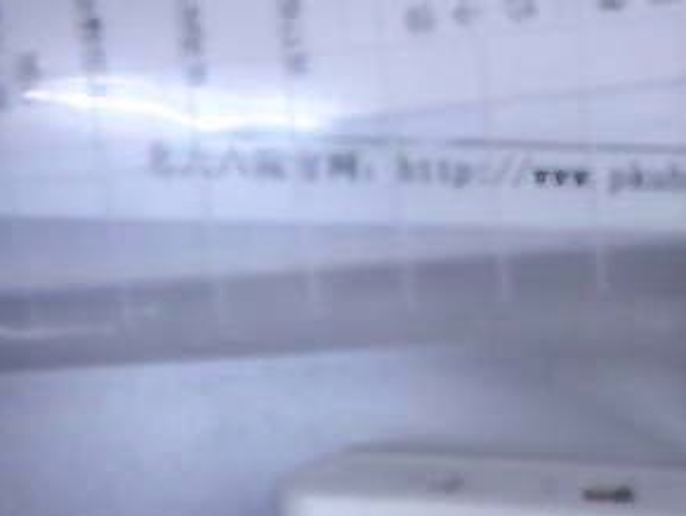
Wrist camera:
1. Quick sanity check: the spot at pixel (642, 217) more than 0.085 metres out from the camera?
Yep.
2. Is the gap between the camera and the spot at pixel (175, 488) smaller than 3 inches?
Nope.
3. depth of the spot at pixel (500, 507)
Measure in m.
0.084 metres.
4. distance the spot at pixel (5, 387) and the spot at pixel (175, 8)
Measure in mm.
47 millimetres.
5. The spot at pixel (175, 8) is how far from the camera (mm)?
116 millimetres.
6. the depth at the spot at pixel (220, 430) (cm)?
12.3 centimetres.
